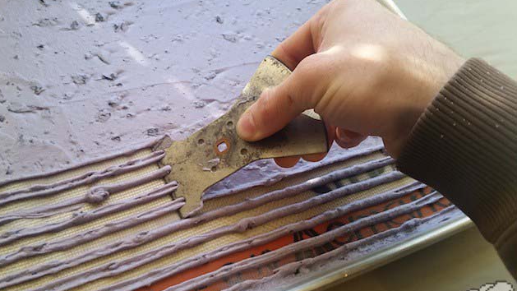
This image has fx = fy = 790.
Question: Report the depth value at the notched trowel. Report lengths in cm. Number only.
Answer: 48.3

